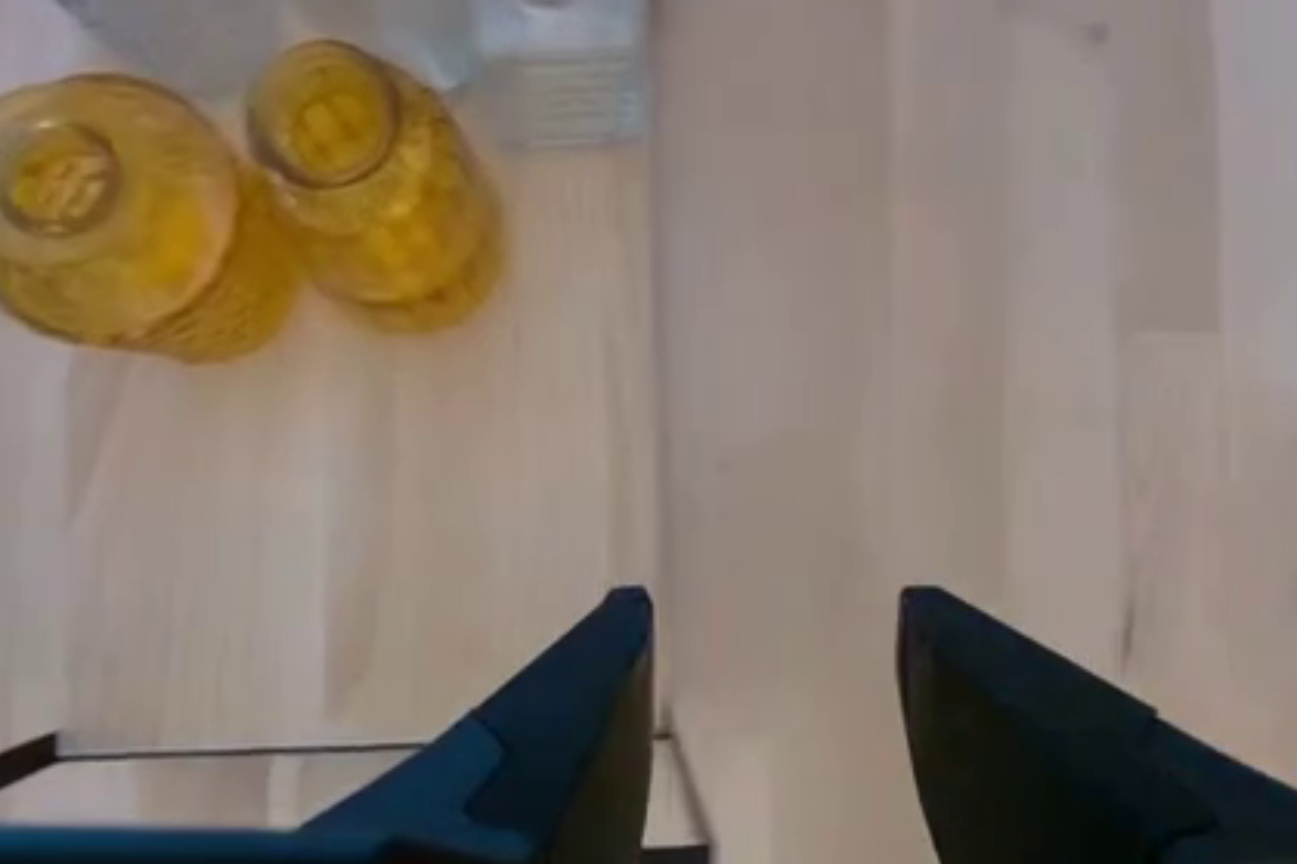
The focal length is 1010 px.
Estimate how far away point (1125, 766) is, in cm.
6.6
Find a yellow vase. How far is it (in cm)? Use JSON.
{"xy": [125, 255], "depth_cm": 24.2}
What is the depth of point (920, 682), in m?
0.096
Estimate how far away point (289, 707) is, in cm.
32.2
